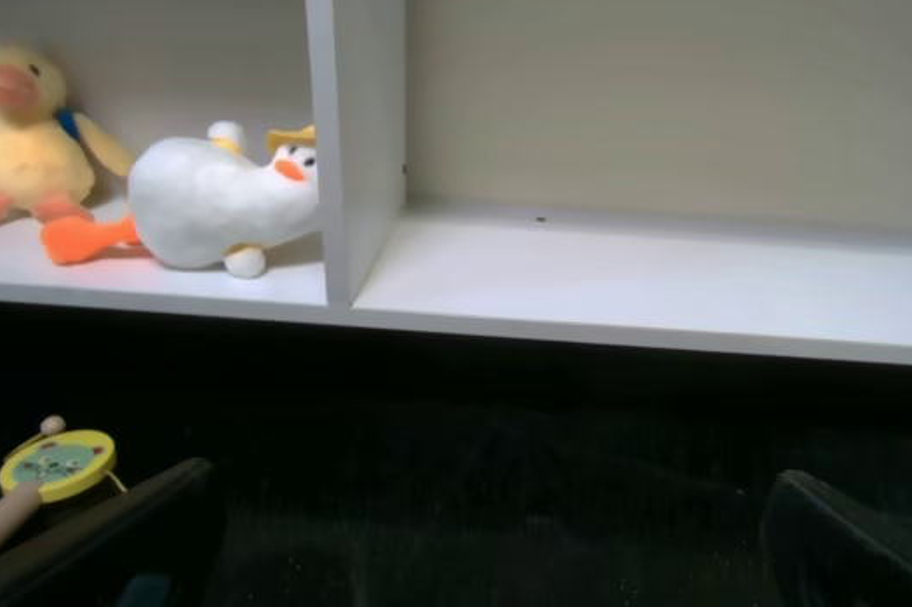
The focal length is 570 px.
* **jaw tip to the divider located at (359, 138) distance:** 25.0 centimetres
* **the rattle drum located at (47, 468) fingertip range:** 30.8 centimetres
